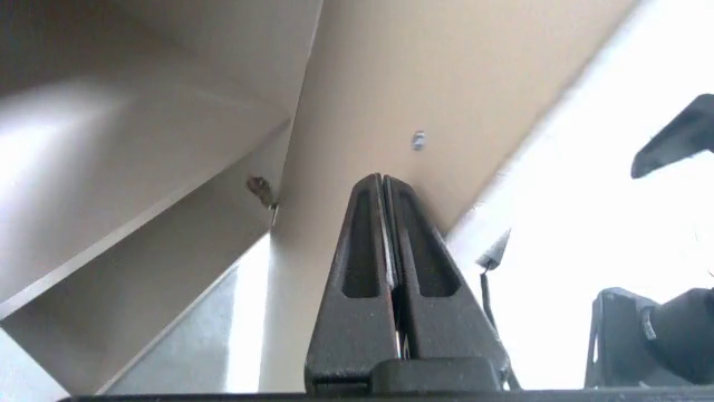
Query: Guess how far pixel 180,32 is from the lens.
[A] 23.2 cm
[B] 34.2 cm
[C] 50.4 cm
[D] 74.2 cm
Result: C
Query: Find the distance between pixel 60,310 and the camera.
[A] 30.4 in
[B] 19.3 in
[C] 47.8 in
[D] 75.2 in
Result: B
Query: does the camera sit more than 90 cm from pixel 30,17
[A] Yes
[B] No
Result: B
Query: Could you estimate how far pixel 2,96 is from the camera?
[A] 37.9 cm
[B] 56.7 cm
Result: A
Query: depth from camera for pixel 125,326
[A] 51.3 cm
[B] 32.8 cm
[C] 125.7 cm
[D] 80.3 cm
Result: A
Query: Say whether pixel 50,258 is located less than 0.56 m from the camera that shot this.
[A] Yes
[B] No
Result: A
